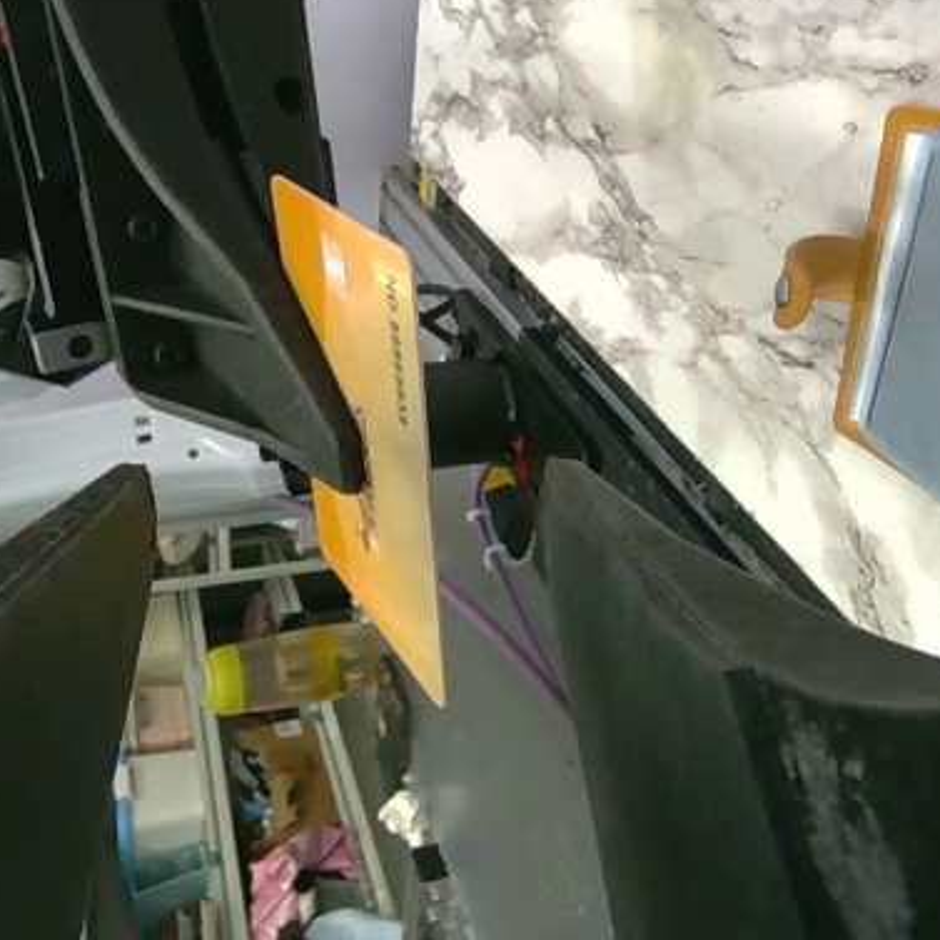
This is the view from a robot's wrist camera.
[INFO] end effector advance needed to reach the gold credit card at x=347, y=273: 2.9 cm
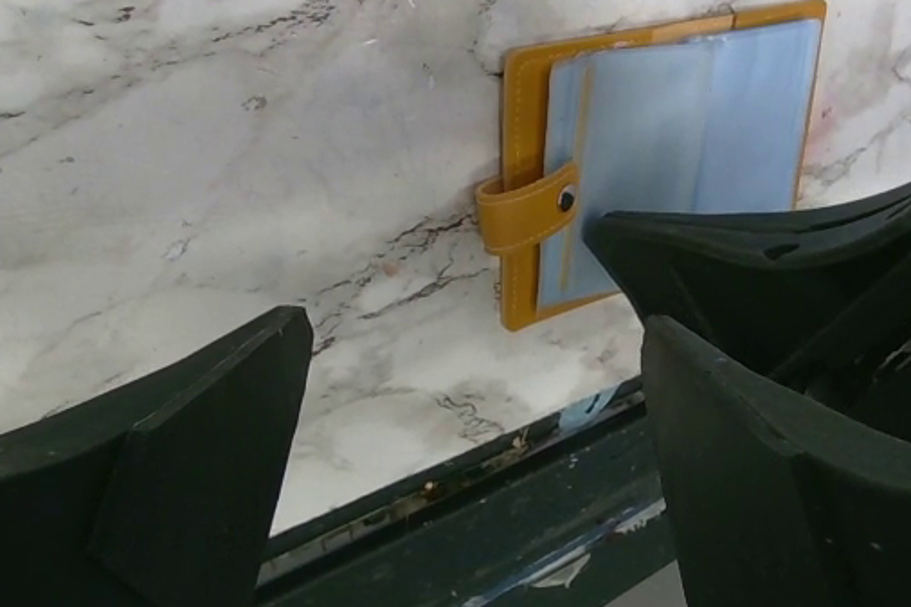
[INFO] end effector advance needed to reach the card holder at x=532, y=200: 7.3 cm
